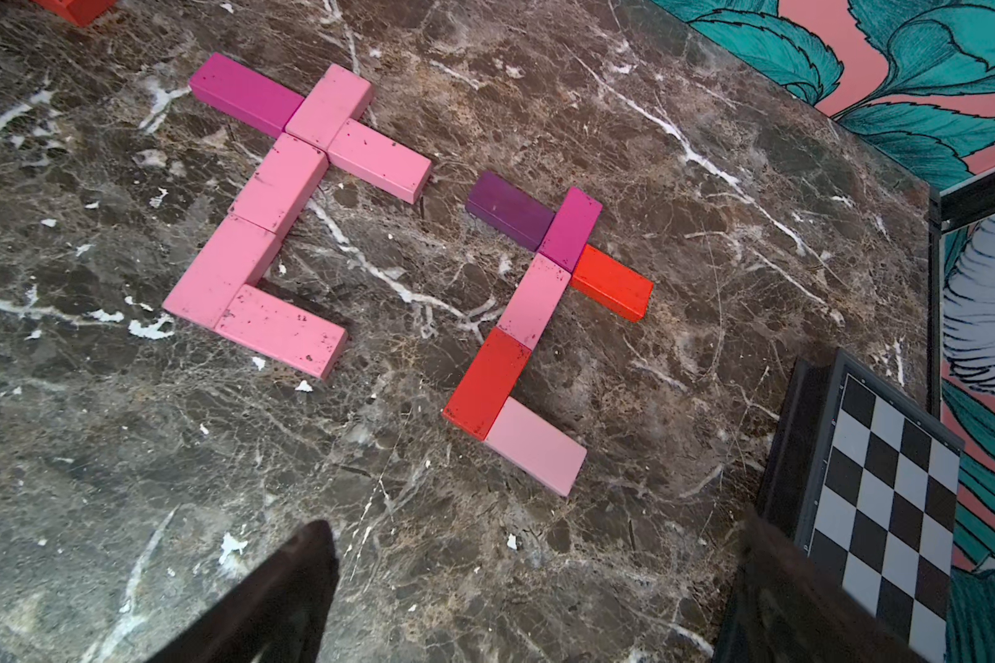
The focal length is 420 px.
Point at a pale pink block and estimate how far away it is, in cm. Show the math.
Location: (520, 437)
Edges: (496, 419), (576, 474)
Size in the image = √((576 - 496)² + (474 - 419)²) = 97 px
Real size ≈ 5.9 cm
Distance = focal length · real size / size in the image = 420 · 5.9 / 97 = 25.5 cm
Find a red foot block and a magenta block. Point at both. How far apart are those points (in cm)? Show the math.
Red foot block: at (483, 391), depth ≈ 25.9 cm
Magenta block: at (240, 92), depth ≈ 26.8 cm
Difference in the image plane ≈ 23.7 cm
Depth difference = 26.8 - 25.9 = 0.9 cm
Distance = √(difference in the image plane² + depth difference²) = √(23.7² + 0.9²) = 23.7 cm
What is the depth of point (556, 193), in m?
0.331
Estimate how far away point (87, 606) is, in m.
0.194
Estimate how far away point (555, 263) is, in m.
0.298
